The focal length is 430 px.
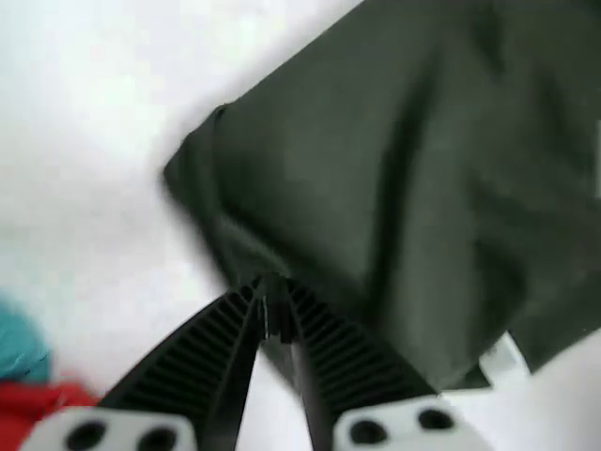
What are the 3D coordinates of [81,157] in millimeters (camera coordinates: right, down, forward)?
(-80, -24, 165)

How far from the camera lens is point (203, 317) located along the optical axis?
105 mm

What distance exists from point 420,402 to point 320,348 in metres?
0.025

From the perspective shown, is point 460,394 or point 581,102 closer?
point 581,102

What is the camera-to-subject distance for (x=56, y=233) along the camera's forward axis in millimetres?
176

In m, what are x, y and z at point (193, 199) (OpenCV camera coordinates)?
(-0.038, -0.008, 0.167)

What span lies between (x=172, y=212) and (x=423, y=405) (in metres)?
0.123

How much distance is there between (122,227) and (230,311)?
0.279ft

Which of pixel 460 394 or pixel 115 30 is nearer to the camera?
pixel 115 30

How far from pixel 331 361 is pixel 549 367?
14.7 cm

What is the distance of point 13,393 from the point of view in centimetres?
17.7

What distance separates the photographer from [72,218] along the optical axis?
0.173 metres

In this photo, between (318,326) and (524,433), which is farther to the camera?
(524,433)

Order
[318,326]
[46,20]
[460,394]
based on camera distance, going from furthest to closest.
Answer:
[460,394]
[46,20]
[318,326]

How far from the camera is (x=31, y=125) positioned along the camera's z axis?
161 mm

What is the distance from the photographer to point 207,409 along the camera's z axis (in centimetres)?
8.1

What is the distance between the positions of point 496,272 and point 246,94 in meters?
0.120

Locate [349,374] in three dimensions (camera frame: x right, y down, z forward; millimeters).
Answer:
(12, 32, 89)

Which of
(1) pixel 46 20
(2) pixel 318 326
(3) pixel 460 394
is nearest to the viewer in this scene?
(2) pixel 318 326

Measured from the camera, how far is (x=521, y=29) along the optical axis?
0.147m

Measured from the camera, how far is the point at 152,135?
0.161m

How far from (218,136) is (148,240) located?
0.175 feet

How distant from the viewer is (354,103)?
15.2 centimetres
